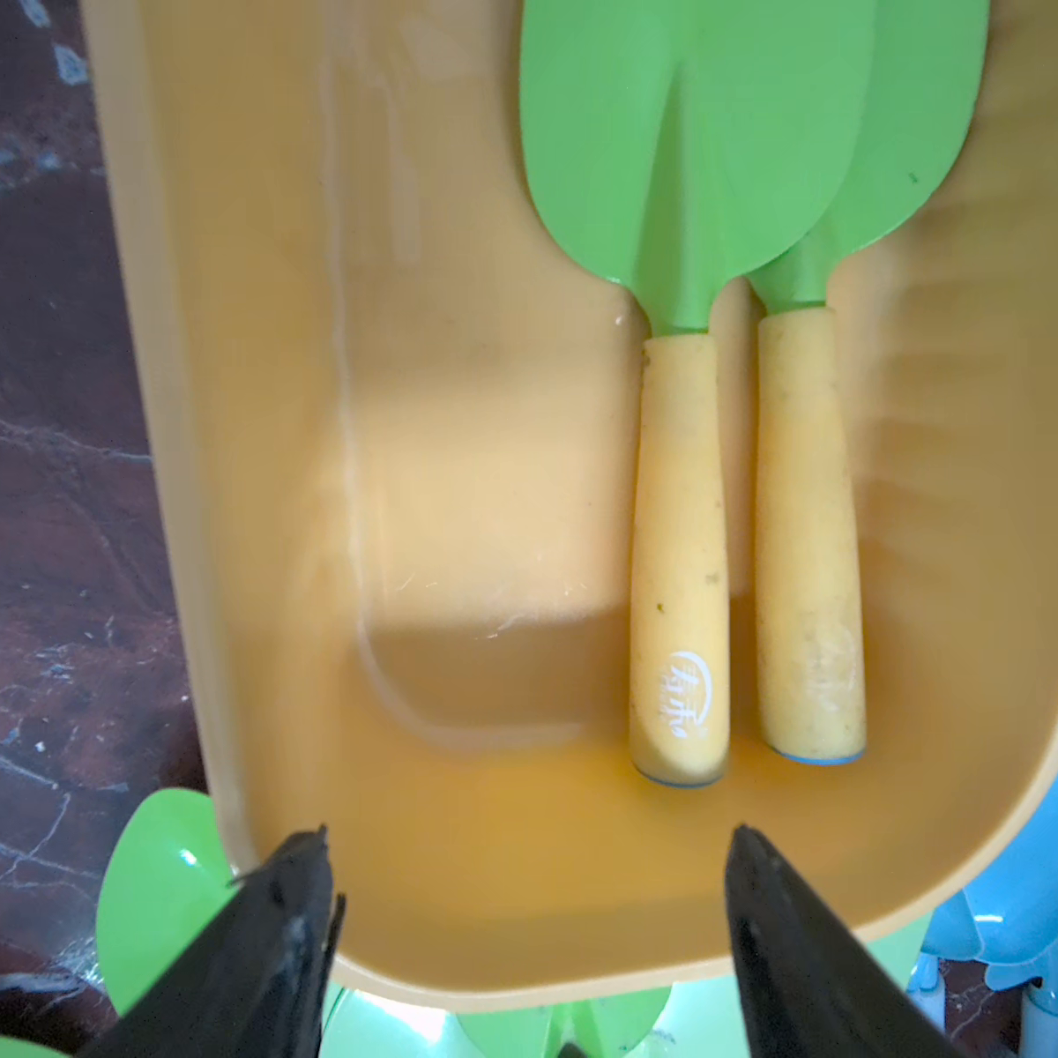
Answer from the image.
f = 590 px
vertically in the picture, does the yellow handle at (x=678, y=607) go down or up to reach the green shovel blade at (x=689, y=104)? Up
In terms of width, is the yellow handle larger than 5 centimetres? No
